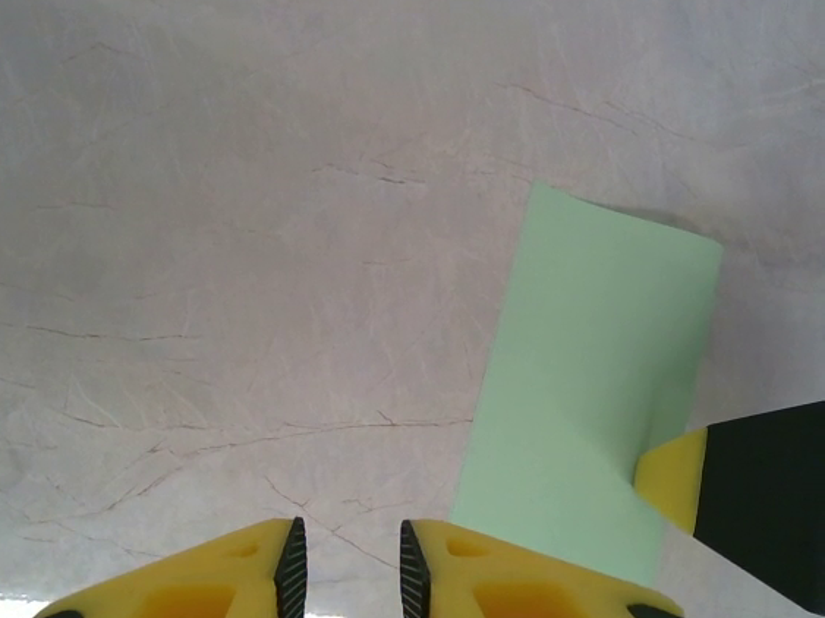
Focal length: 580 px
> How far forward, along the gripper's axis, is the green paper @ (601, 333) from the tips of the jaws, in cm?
approx. 13.7cm
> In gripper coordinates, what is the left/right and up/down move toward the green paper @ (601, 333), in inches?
4.0in right / 1.1in down
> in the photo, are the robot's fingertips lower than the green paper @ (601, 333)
yes
